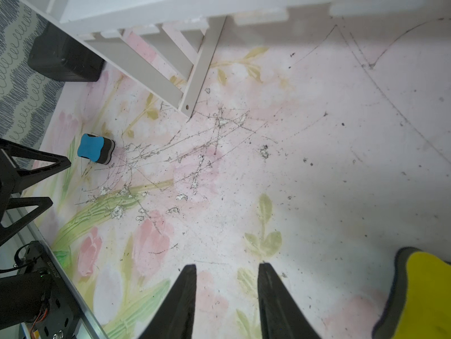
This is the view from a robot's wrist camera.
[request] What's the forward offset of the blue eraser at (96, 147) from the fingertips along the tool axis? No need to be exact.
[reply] 22 cm forward.
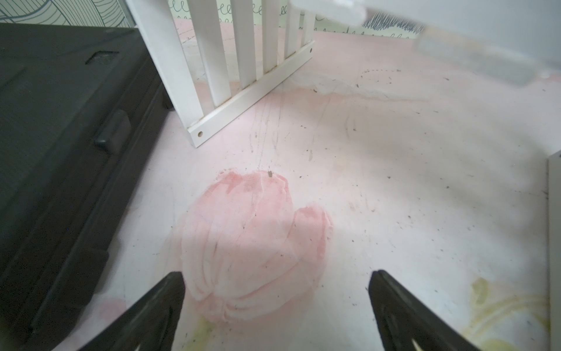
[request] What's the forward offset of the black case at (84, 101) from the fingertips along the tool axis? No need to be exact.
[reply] 7 cm forward.
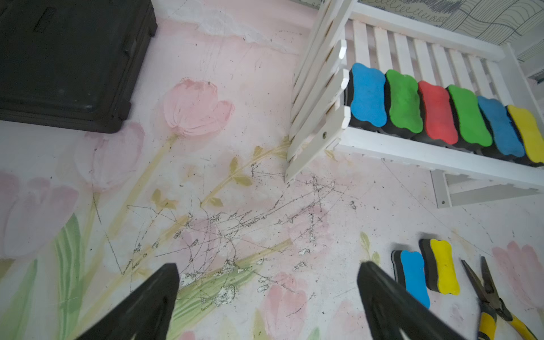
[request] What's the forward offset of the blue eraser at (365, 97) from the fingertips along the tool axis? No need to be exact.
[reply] 13 cm forward.
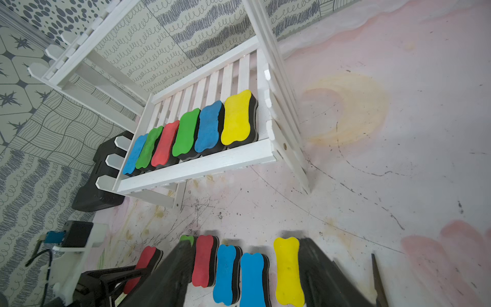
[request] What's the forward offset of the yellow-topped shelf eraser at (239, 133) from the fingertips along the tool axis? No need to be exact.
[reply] 11 cm forward.
